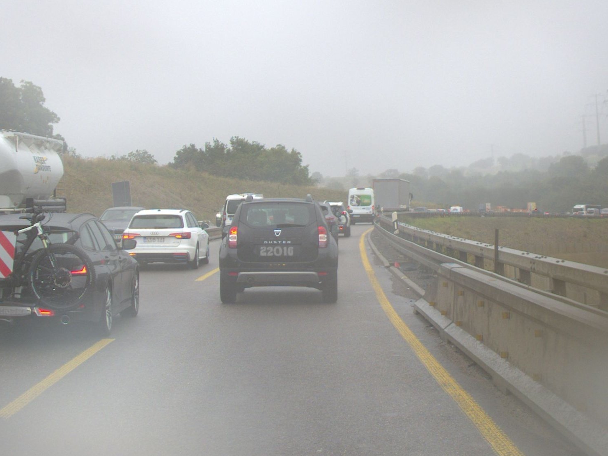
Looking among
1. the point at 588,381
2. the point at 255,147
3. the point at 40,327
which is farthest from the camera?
the point at 255,147

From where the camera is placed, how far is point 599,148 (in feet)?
54.5

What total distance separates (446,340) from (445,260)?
954 millimetres

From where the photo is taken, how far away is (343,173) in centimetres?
1693

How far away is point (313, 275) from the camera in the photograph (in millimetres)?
20424

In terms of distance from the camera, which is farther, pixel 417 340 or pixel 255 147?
pixel 255 147

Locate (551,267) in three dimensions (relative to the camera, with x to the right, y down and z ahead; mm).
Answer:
(2952, 466, 16789)

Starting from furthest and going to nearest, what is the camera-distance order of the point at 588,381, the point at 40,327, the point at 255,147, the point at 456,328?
1. the point at 255,147
2. the point at 456,328
3. the point at 40,327
4. the point at 588,381

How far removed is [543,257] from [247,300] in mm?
5458

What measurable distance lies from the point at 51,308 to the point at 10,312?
0.42 metres

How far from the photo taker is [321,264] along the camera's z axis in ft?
67.4

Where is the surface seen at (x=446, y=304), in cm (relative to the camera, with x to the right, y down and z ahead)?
(175, 93, 1721)

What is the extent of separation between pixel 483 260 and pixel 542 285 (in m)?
0.76

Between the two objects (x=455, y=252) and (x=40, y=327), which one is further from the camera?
(x=455, y=252)

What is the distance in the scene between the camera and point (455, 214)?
16.9 meters

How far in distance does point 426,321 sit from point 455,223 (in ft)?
4.05

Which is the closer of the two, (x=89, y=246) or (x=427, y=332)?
(x=89, y=246)

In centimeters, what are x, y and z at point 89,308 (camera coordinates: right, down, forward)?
(-229, 86, 1500)

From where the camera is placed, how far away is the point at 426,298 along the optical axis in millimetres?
16963

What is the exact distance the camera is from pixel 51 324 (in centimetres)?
1429

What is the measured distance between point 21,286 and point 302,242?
684 centimetres

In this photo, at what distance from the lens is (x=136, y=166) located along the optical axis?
14.4 m

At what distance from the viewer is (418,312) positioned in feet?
55.3
